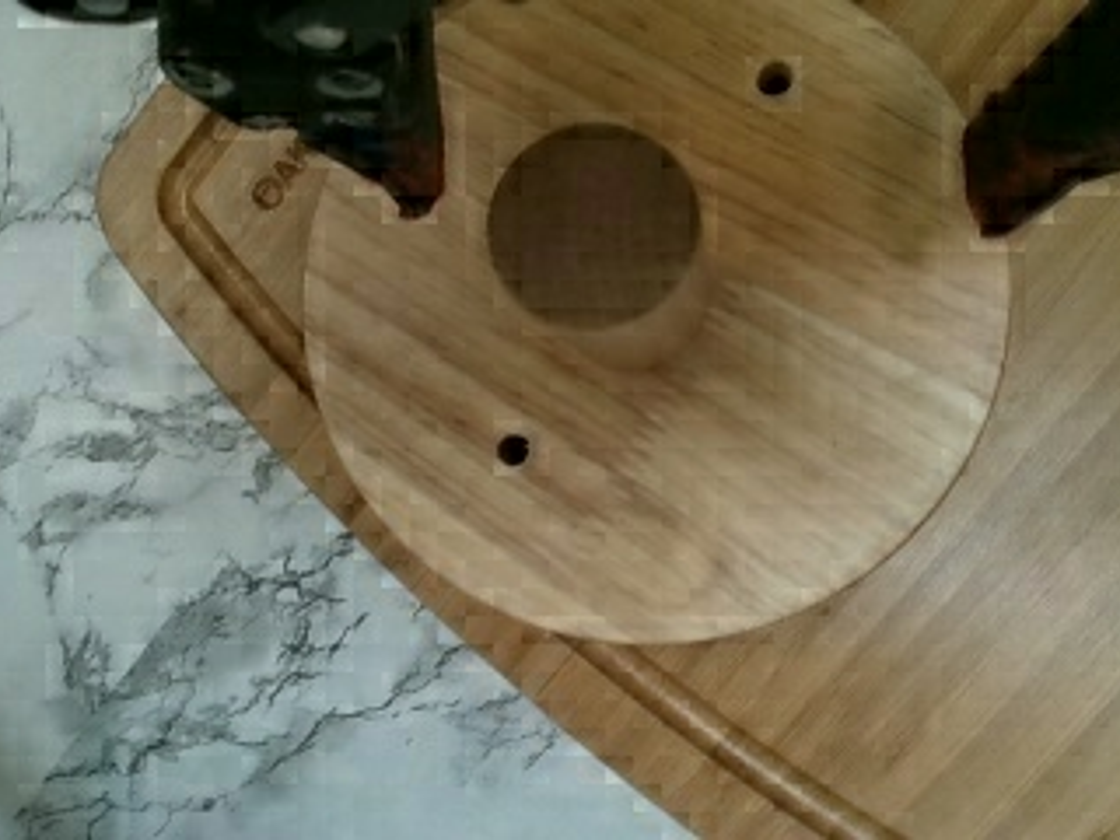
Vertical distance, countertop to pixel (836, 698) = 17 millimetres.
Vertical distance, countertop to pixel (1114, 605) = 16 millimetres.
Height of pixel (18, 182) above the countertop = 0 millimetres.
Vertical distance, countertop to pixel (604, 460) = 41 millimetres.
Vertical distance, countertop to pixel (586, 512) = 41 millimetres.
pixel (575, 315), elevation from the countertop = 108 millimetres.
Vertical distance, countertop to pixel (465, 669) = 0 millimetres.
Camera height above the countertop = 261 millimetres.
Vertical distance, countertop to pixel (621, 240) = 109 millimetres.
